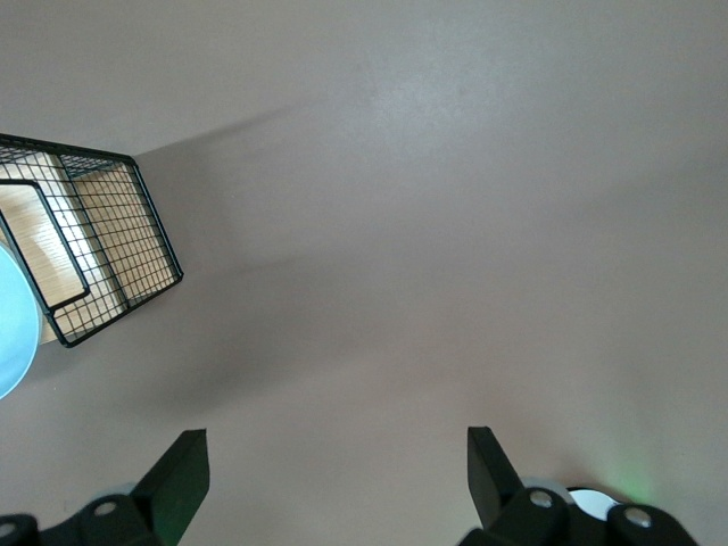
> you're the gripper. is the plate at (9,330) less than 20 cm from your fingertips? Answer yes or no.
No.
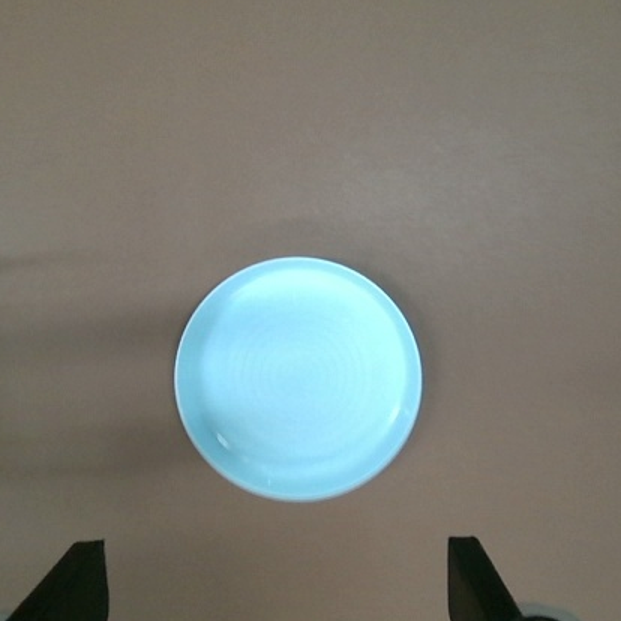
> you're the gripper. is the plate at (299,380) less than 16 cm from your fingertips? Answer yes or no.
No.
